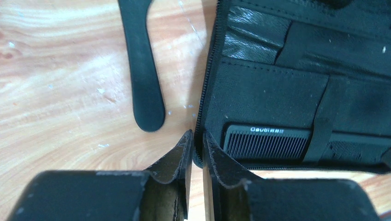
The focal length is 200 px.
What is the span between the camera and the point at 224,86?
0.471 feet

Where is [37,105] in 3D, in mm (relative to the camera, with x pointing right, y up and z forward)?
(-101, 5, 123)

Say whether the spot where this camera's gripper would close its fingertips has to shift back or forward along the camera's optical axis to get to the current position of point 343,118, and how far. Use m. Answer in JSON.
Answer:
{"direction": "forward", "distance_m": 0.023}

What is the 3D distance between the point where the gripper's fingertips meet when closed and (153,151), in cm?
3.5

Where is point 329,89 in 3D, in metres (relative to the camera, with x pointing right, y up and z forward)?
(0.106, 0.019, 0.160)

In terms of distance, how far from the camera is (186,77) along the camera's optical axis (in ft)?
0.454

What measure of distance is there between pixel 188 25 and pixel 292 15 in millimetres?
72

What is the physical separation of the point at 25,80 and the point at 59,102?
0.021m

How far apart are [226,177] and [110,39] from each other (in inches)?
4.17

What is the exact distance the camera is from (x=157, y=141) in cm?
14.9

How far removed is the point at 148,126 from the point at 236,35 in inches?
3.45

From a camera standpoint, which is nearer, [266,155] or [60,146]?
[60,146]

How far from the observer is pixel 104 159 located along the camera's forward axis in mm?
145

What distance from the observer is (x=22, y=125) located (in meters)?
0.125

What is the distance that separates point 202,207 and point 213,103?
99mm

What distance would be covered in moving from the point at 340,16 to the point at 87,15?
16.9 cm

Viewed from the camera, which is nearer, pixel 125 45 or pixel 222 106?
pixel 125 45

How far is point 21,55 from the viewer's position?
113mm

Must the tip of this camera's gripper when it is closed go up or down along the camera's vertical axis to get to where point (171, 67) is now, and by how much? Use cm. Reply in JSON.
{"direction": "up", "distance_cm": 4.8}

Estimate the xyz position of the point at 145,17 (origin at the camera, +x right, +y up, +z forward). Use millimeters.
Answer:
(-32, 58, 120)

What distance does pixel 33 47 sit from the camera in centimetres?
11.3

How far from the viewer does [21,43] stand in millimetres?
111

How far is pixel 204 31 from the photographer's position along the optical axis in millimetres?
132

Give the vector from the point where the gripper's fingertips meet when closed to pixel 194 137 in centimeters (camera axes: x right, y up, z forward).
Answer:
(-0.2, -0.1, 0.1)
